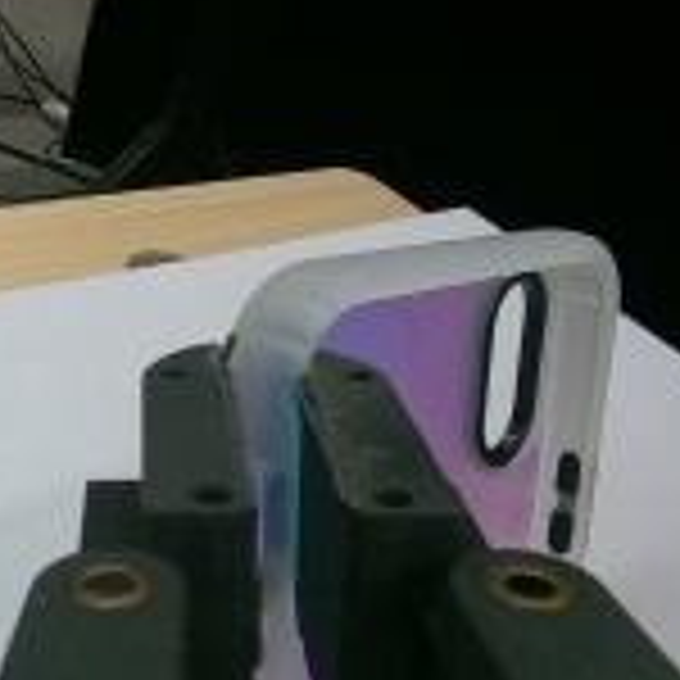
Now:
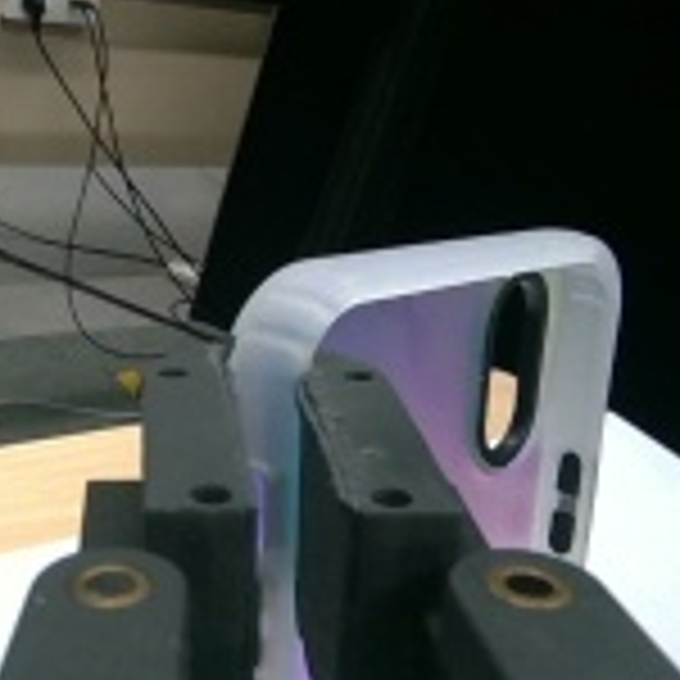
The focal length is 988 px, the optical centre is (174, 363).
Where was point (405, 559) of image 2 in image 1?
on the gripper
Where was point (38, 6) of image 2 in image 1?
out of view
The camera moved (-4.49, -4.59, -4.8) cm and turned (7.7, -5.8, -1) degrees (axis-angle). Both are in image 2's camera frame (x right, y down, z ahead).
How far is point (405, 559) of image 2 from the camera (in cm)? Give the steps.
Same point in image 1: it moves with the camera, so can't triangulate
Estimated depth ≈ 7.9 cm
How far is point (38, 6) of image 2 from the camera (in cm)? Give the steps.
Same point in image 1: out of view, so can't triangulate
Estimated depth ≈ 158.0 cm
